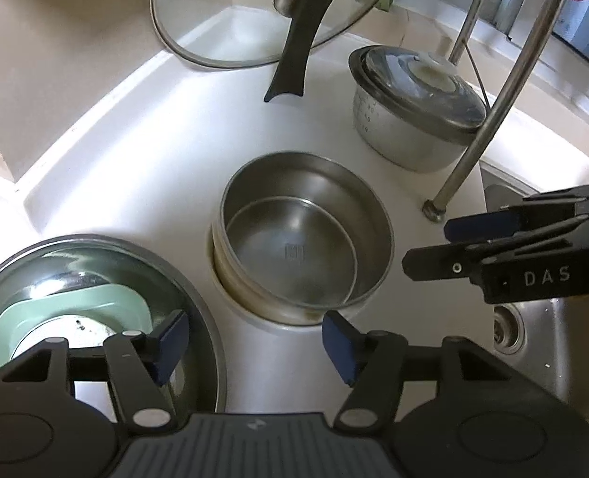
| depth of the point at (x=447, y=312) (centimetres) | 31.9 |
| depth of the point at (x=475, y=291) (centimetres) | 34.1 |
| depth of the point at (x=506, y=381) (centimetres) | 6.8 |
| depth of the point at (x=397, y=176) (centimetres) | 41.3 |
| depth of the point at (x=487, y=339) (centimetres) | 31.1 |
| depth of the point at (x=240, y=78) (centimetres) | 46.7 |
